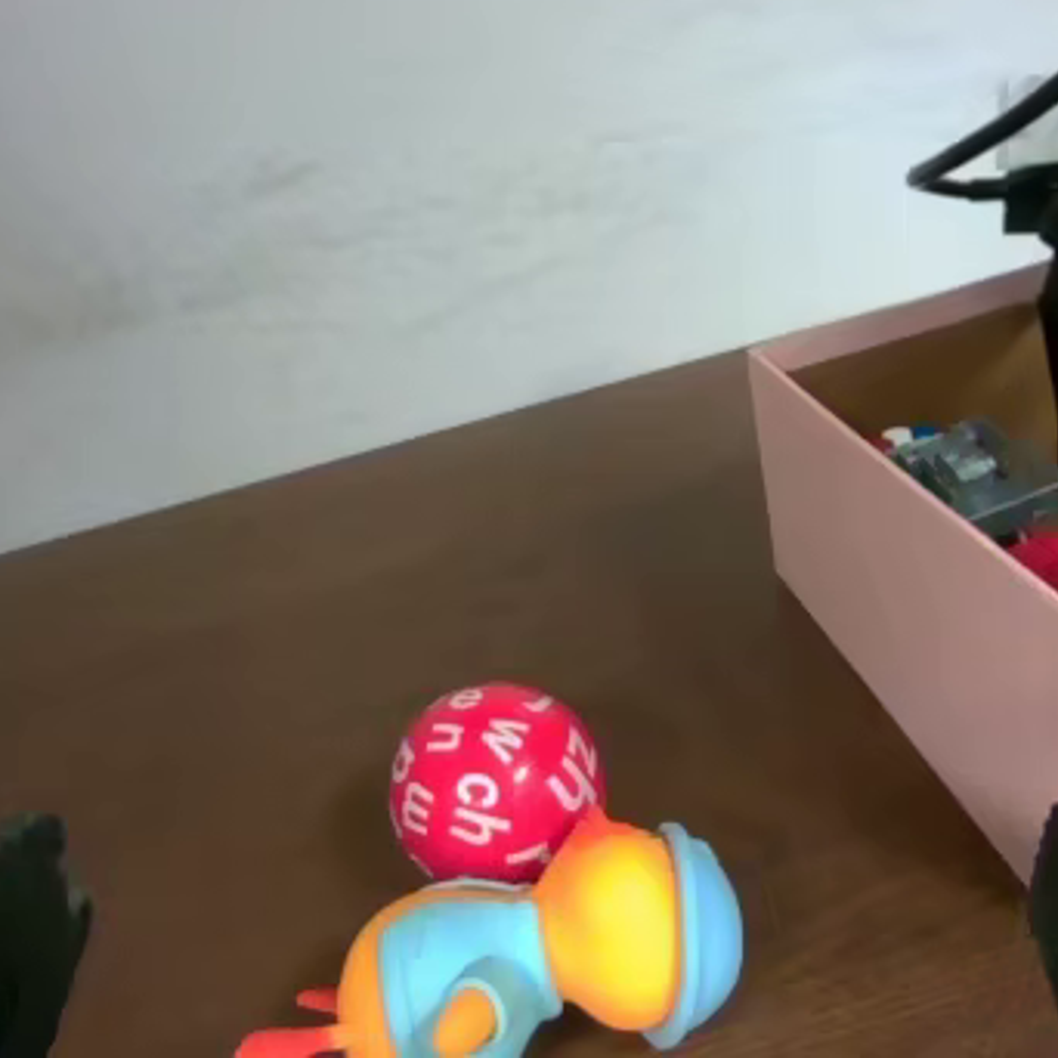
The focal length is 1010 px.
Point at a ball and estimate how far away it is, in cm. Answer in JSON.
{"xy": [496, 778], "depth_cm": 28.8}
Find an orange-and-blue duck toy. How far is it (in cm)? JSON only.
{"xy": [614, 938], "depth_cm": 24.5}
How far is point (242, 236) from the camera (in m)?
0.571
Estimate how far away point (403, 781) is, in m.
0.299
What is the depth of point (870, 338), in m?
0.381
